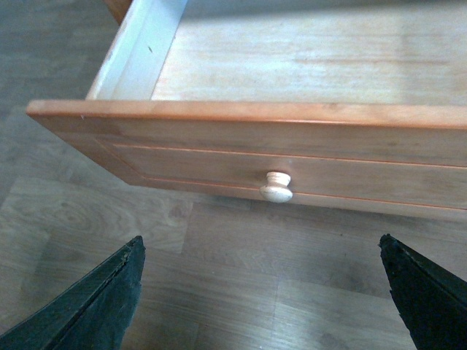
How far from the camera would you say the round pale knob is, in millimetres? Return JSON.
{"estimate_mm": 212}
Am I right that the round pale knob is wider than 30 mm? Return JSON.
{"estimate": false}
